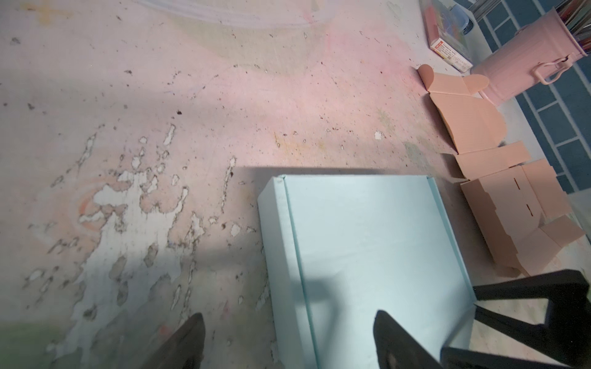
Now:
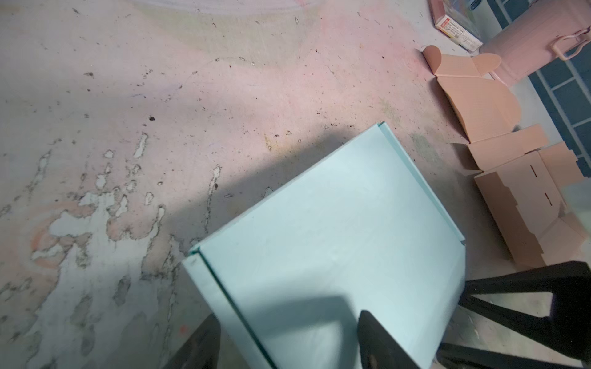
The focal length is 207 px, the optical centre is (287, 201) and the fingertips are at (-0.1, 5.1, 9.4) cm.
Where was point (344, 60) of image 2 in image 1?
[346, 73]
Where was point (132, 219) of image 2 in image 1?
[161, 196]
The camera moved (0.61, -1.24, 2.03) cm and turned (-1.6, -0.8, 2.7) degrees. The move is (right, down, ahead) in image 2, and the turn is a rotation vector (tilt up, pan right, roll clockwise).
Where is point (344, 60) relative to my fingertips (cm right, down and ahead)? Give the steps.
Match in image 1: (346, 73)
Lens distortion: small
Corrected for the turn = (346, 73) rotated by (1.6, 0.8, -2.7) degrees = (344, 62)
Parallax in y = 62 - 60 = 2 px, too small to triangulate
Depth ~ 22.9 cm
Right of the camera ~ 6.3 cm
Down from the camera ~ -14.6 cm
From the fingertips = (right, down, depth) - fingertips = (6.3, -14.6, 22.9) - (-0.1, 5.1, 9.4) = (6.4, -19.7, 13.5) cm
Would closing now pinch that exact spot? no
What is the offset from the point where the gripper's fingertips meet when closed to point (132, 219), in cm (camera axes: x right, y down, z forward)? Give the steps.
Match in image 1: (161, 196)
Lens distortion: small
Corrected for the turn = (161, 196) rotated by (1.6, 0.8, -2.7) degrees = (165, 196)
Parallax in x = 165 - 132 = 33 px
Pixels from centre = 165 - 287 = -122 px
Depth = (focal length * move right - pixels from centre * move ahead) / parallax = (207 * 0.61 - (-122) * 2.03) / 33 = (126.27 - (-247.66)) / 33 = 373.93 / 33 = 11.3 cm
Right of the camera = (x - centre x) * depth / focal length = (132 - 287) * 11.3 / 207 = -8.5 cm
Down from the camera = (y - centre y) * depth / focal length = (219 - 201) * 11.3 / 207 = 1.0 cm
From the fingertips = (right, down, depth) - fingertips = (-8.5, 1.0, 11.3) - (-0.1, 5.1, 9.4) = (-8.4, -4.1, 1.9) cm
Would closing now pinch that exact spot? no
